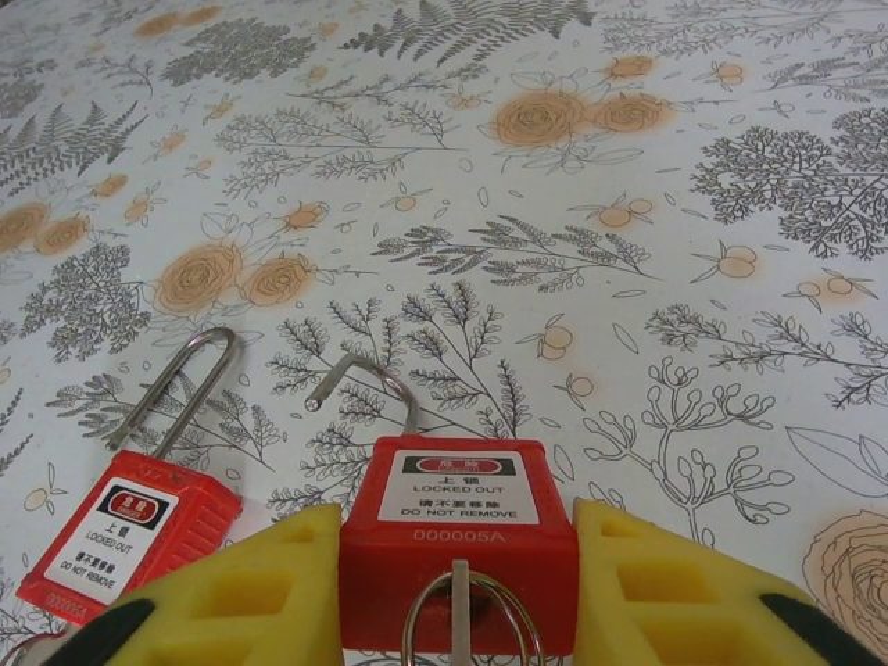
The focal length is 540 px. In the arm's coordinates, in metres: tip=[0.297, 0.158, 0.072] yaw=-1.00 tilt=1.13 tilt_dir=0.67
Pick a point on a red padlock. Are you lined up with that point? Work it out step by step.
Red padlock: pixel (464, 508)
Where the gripper would land if lowered vertically: (454, 539)
Gap right in the picture ~ 0.002 m
Gap up in the picture ~ 0.002 m
Picture right, in the arm's axes = (cos(yaw), sin(yaw)) = (cos(-1.00), sin(-1.00)) = (0.540, -0.841)
Picture up, in the arm's axes = (-sin(yaw), cos(yaw)) = (0.841, 0.540)
Move = gap right * picture right + gap up * picture up = 0.002 * (0.540, -0.841) + 0.002 * (0.841, 0.540) = (0.003, -0.001) m
Goal = tip + move = (0.297, 0.158) + (0.003, -0.001) = (0.300, 0.157) m
Distance to move = sqrt(0.003**2 + (-0.001)**2) = 0.003 m
Lined up (within 0.02 m)? 0.003 < 0.02, so yes
